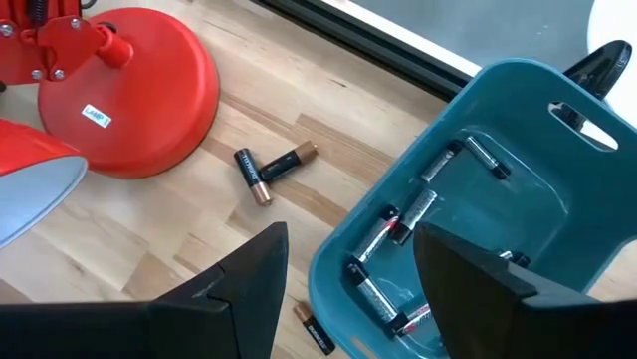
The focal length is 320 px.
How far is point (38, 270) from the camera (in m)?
0.27
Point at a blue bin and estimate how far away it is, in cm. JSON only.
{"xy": [553, 213], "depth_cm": 26.0}
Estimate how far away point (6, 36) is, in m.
0.19
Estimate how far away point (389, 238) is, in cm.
26.2
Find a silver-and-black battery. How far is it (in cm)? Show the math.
Pixel: (385, 223)
Opposite edges: (357, 259), (396, 208)
Span in the image = sqrt((396 - 357)**2 + (259 - 208)**2) = 64 px
Real span ~ 5.1 cm
Distance = focal length * real span / span in the image = 320 * 5.1 / 64 = 25.5 cm
